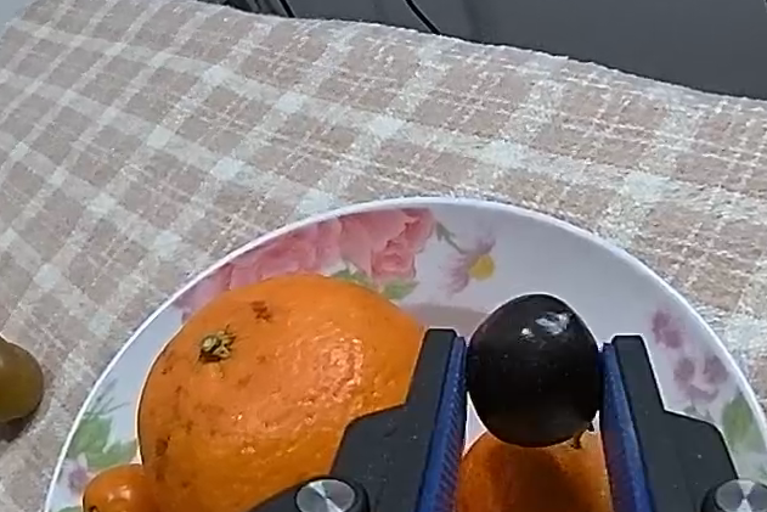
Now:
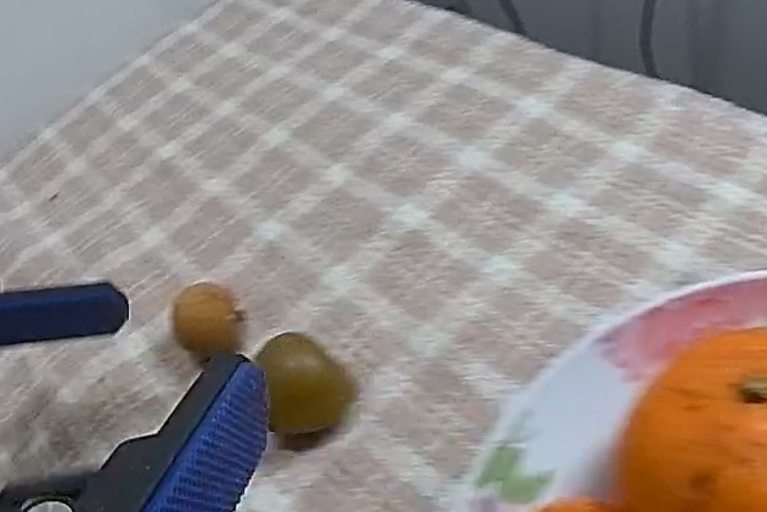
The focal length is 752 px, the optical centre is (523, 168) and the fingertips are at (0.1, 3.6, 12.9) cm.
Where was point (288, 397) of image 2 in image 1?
out of view
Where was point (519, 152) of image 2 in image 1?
[198, 124]
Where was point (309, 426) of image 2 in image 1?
[13, 415]
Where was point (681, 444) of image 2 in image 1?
[154, 408]
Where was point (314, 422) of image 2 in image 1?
[15, 411]
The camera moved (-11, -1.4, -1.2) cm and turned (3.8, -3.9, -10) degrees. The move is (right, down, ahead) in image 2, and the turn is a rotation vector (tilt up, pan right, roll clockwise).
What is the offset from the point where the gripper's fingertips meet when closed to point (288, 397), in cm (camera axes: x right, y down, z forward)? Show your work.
Match in image 1: out of view, so can't triangulate
Estimated depth ≈ 21.7 cm
Right of the camera ≈ -7.3 cm
Down from the camera ≈ 7.1 cm
From the fingertips = (right, down, depth) - fingertips = (-7.3, 7.1, 21.7) - (0.1, 3.6, 12.9) = (-7.4, 3.5, 8.8) cm
Between the fingers? no
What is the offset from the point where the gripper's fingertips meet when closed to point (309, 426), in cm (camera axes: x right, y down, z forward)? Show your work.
Match in image 1: (13, 415)
Lens distortion: too large to triangulate
Estimated depth ≈ 22.0 cm
Right of the camera ≈ -6.8 cm
Down from the camera ≈ 8.1 cm
From the fingertips = (right, down, depth) - fingertips = (-6.8, 8.1, 22.0) - (0.1, 3.6, 12.9) = (-6.9, 4.5, 9.1) cm
Between the fingers? no
